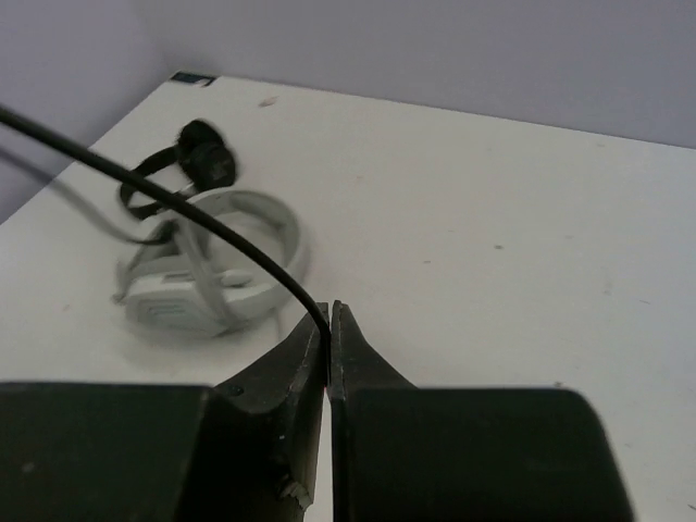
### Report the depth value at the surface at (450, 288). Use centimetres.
approximately 44.8 centimetres

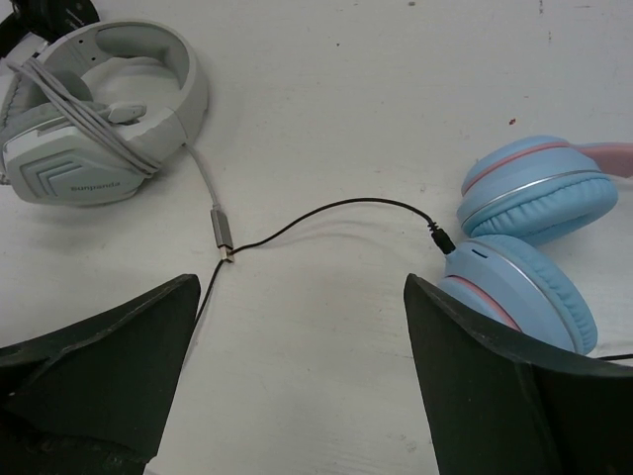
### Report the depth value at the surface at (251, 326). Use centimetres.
approximately 30.6 centimetres

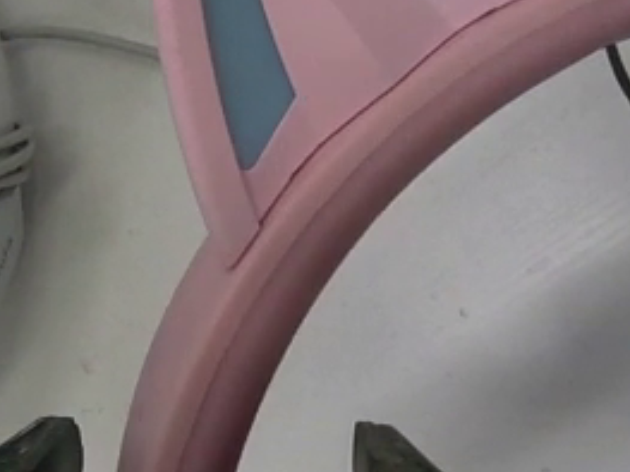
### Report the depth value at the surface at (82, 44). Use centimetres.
approximately 33.3 centimetres

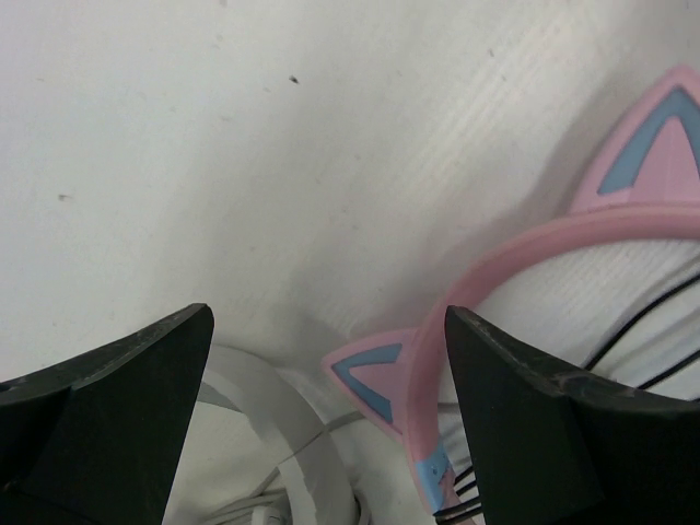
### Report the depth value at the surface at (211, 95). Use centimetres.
approximately 21.3 centimetres

